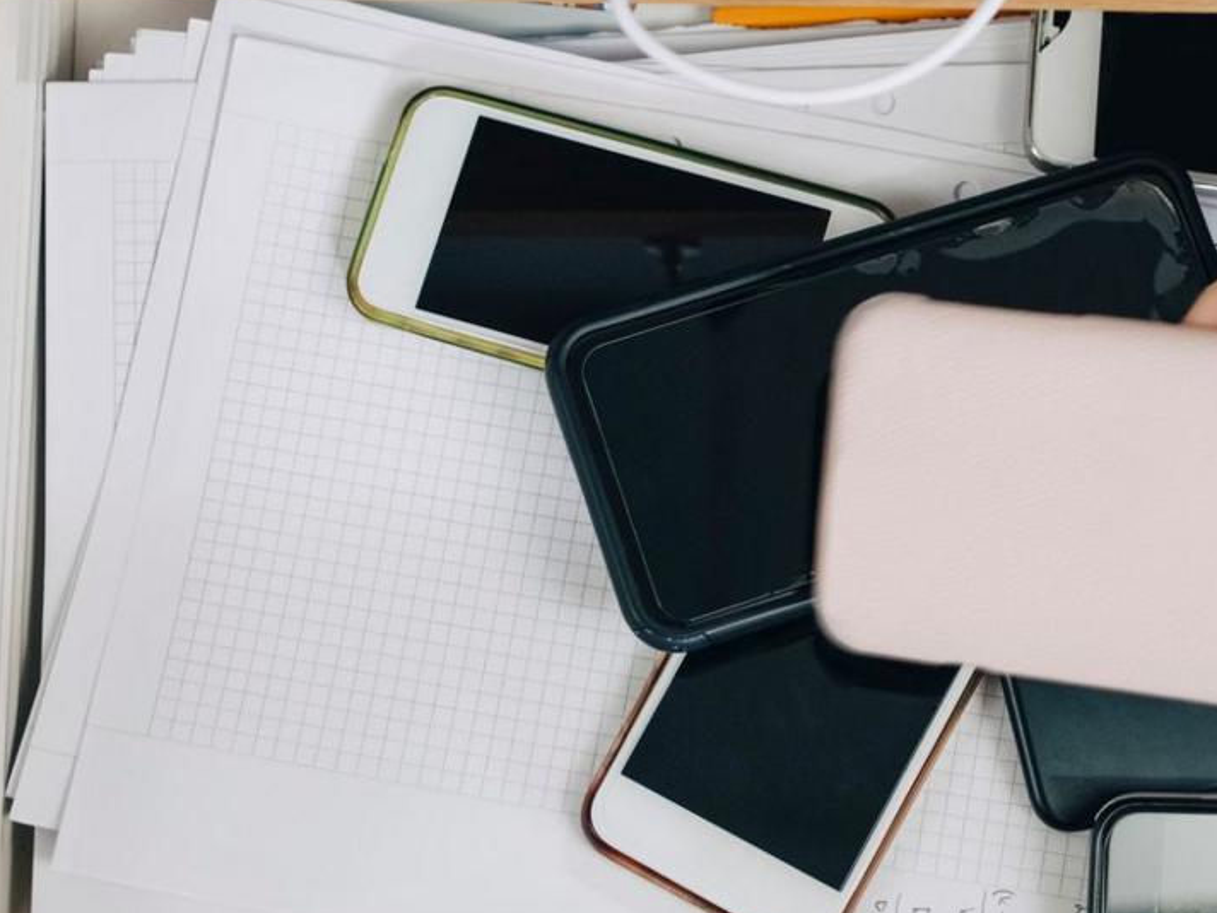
Operator: Check whether the black smartphone at <766, 380> measures more than 1.4 inches from side to side. Write 1 for yes and 0 for no.
Robot: 1
Operator: How much jaw opening does the black phone case at <807, 267> require?
Robot: Best guess: 3.2 inches.
Operator: Determine the length of the black phone case at <807, 267>.
Robot: Estimated 6.3 inches.
Operator: Okay, and how long is the black smartphone at <766, 380>?
Robot: Roughly 6.5 inches at its longest.
